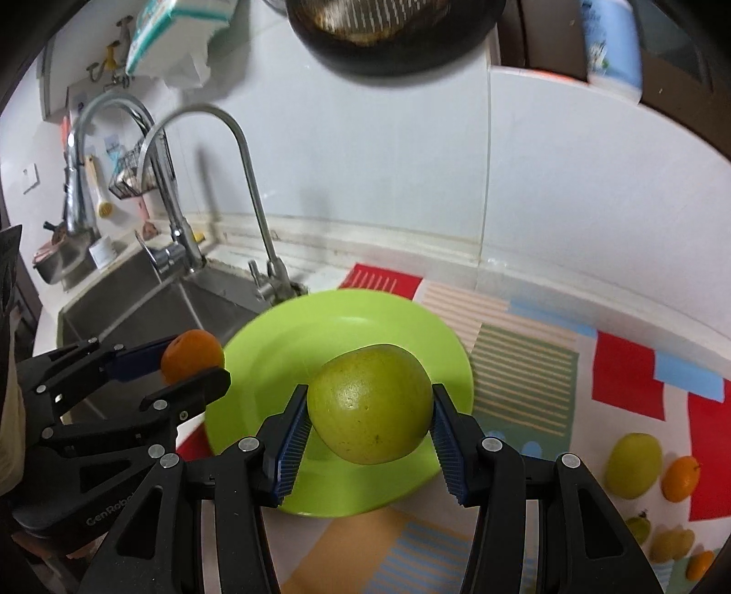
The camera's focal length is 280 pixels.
range pixel (476, 210) to the lime green plate at (274, 366) (centimeters) = 24.8
true distance pixel (611, 319) to pixel (589, 223) (centimeters) = 10.5
depth at pixel (320, 426) (centimeters) = 9.8
more distant of pixel (524, 105) / pixel (476, 210) = pixel (476, 210)
